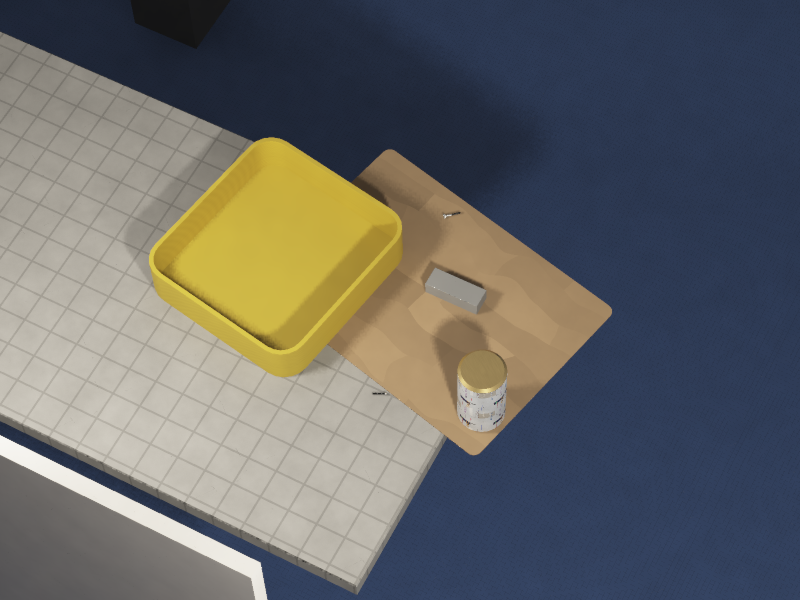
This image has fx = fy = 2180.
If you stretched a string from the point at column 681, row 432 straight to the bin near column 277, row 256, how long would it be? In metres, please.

Around 1.18 metres.

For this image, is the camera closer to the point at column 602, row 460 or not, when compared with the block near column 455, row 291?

No.

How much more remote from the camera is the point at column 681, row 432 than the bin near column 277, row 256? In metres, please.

Just about 0.90 metres.

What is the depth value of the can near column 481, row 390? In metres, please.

I'd estimate 2.87 metres.

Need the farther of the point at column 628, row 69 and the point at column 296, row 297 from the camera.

The point at column 628, row 69 is the farther one.

